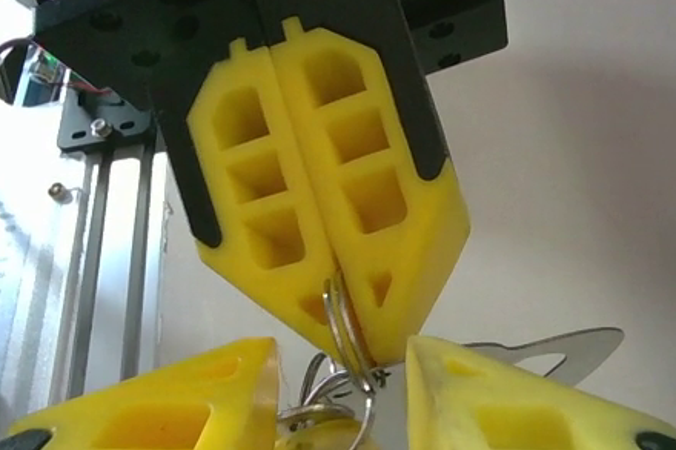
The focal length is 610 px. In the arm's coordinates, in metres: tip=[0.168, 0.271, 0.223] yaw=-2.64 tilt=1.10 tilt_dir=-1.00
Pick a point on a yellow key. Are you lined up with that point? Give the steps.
Yellow key: pixel (321, 444)
Spot straight below the gripper: (357, 400)
Offset right in the picture: about -0.008 m
Offset up in the picture: about -0.007 m
Picture right, in the arm's axes = (cos(yaw), sin(yaw)) = (cos(-2.64), sin(-2.64)) = (-0.877, -0.481)
Picture up, in the arm's axes = (-sin(yaw), cos(yaw)) = (0.481, -0.877)
Move = offset right * picture right + offset up * picture up = -0.008 * (-0.877, -0.481) + (-0.007) * (0.481, -0.877) = (0.004, 0.010) m
New position = tip + move = (0.168, 0.271) + (0.004, 0.010) = (0.172, 0.281) m
Length of the move = sqrt(0.004^2 + 0.010^2) = 0.011 m
Lined up (within 0.02 m)? 0.011 < 0.02, so yes
